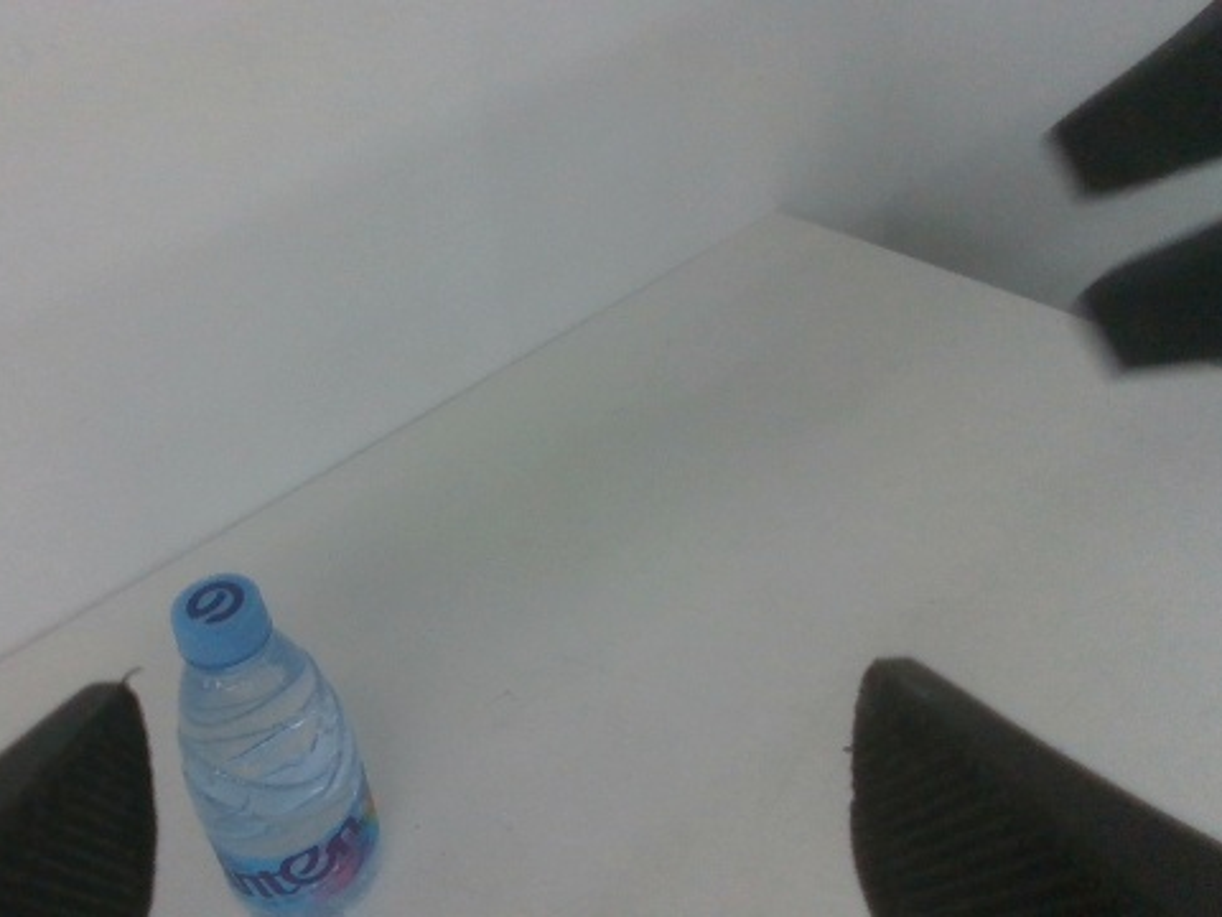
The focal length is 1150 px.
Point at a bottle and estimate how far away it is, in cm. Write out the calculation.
Pixel: (266, 734)
Endpoints: (183, 775), (345, 721)
Size in pixels = √((345 - 183)² + (775 - 721)²) = 171 px
Real size ≈ 6.1 cm
Depth = focal length × real size / size in pixels = 1150 × 6.1 / 171 = 41.0 cm
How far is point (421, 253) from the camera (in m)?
0.676
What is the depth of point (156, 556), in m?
0.660
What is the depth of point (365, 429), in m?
0.715
